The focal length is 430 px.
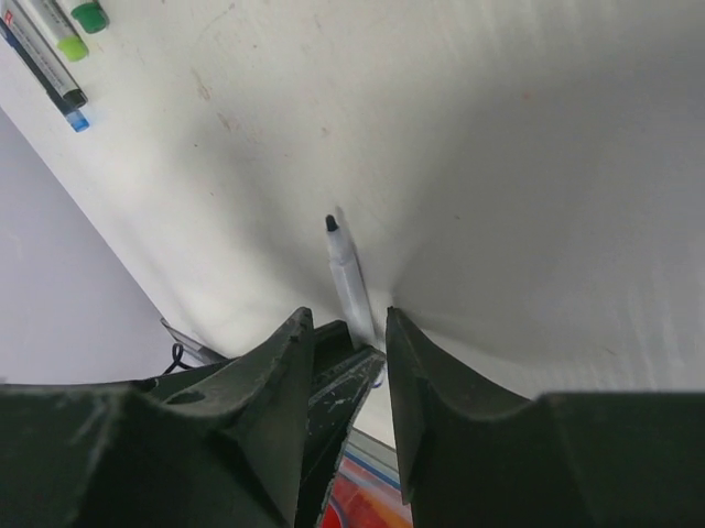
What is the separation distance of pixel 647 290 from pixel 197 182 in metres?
0.189

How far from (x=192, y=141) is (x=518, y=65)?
0.151 meters

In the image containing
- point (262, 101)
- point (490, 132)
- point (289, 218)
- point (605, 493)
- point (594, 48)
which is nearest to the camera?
point (605, 493)

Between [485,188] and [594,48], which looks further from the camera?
[485,188]

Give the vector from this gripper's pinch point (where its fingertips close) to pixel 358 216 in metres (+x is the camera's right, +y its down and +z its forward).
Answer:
(0.003, -0.033, -0.019)

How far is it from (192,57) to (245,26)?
0.038 metres

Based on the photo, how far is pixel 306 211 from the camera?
0.495 feet

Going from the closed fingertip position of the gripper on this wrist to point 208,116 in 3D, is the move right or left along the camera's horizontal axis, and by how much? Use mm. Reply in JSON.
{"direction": "left", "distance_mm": 53}

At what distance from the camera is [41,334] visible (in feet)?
2.078

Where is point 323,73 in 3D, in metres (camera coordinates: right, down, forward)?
(-0.008, -0.047, 0.104)

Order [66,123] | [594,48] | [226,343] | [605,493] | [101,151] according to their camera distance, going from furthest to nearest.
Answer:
[226,343], [66,123], [101,151], [594,48], [605,493]

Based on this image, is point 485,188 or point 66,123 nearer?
point 485,188

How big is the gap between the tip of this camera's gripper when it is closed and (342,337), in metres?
0.023

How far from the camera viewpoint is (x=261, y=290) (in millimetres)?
240

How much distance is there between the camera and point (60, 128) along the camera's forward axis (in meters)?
0.363

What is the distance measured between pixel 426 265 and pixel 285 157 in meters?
0.058

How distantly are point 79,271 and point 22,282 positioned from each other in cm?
7.3

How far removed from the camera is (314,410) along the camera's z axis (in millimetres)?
148

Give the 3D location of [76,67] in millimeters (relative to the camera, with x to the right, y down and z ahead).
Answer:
(-153, -110, 234)

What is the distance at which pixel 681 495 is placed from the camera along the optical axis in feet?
0.098

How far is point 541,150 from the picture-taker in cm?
7.7

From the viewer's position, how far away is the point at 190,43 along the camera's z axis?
138mm

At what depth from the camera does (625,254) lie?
78 millimetres

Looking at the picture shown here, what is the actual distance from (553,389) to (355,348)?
0.260ft

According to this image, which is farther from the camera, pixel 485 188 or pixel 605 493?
pixel 485 188

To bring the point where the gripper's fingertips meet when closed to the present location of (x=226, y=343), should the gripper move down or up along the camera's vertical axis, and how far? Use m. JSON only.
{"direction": "down", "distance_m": 0.058}

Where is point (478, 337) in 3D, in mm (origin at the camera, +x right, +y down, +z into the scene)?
(36, 20, 124)
